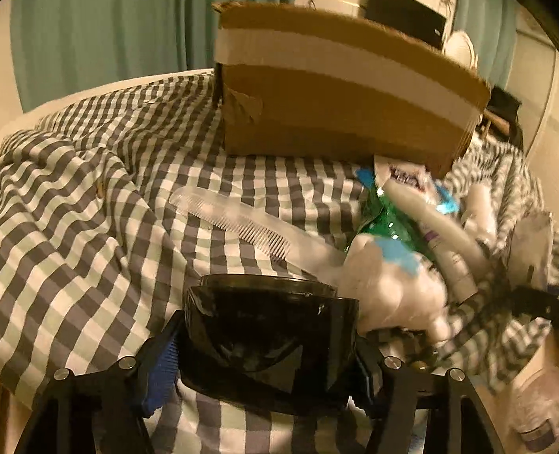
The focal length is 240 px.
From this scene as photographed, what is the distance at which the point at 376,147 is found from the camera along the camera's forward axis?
0.214 m

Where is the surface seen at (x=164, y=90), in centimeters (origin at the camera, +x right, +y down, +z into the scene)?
(-17.6, -22.4, 31.3)

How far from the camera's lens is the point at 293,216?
0.169 meters

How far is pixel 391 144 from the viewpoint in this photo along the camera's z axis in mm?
209

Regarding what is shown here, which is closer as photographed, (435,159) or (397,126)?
(397,126)

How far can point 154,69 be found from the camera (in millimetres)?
1309

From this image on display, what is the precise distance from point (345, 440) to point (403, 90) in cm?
24.0

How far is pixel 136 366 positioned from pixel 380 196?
0.165 meters

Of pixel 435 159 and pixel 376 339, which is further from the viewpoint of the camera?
pixel 435 159

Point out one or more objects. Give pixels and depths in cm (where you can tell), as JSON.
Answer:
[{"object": "checked cloth", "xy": [70, 227], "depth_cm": 10.7}, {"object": "white bear toy", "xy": [390, 285], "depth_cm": 9.8}, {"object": "clear plastic comb", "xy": [237, 222]}, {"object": "green packet", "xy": [382, 222], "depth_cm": 14.2}, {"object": "cardboard box", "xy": [339, 104], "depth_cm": 17.8}, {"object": "black round jar", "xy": [272, 337], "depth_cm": 7.2}]

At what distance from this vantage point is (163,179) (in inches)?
7.00

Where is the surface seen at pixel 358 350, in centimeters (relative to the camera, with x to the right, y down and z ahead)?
(3.1, 4.5, 7.9)

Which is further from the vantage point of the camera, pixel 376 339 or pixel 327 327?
pixel 376 339

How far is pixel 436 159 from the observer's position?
0.727 ft

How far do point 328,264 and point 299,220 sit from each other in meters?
0.039

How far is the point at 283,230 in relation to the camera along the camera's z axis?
16.0 cm

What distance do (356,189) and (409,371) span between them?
15.7 cm

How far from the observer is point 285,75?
0.158 metres
